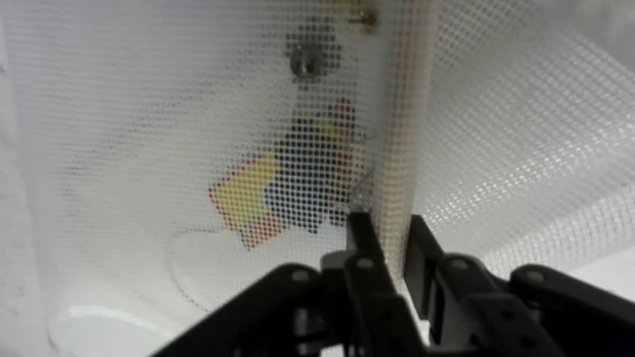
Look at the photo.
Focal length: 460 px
Query: From where this photo was taken, how far away is the surface at (385, 95) in millimetres? A rough figure will do. Write numbers in words.
Result: one hundred fifty-three millimetres
Query: Give the depth of the surface at (310, 257) relative to the camera. (Unit: millimetres) A rough figure will do. Write numbers in words.
Result: two hundred twenty-four millimetres
Query: How far away from the viewer does the surface at (323, 217) sit in millimetres? A rough figure will do. Write numbers in words.
Result: two hundred seven millimetres
Query: What's the camera depth reading for the surface at (471, 172) in millimetres? A rough figure will do. Write numbers in words.
Result: one hundred eighty-three millimetres
Query: need distance the surface at (385, 95) to the surface at (323, 217)
(Unit: millimetres) A rough figure will do. Write numbers in words.
Result: seventy-three millimetres
Query: If I'm looking through this camera, how far away is the surface at (523, 251) in millimetres? A rough figure will do. Write numbers in words.
Result: one hundred ninety-eight millimetres
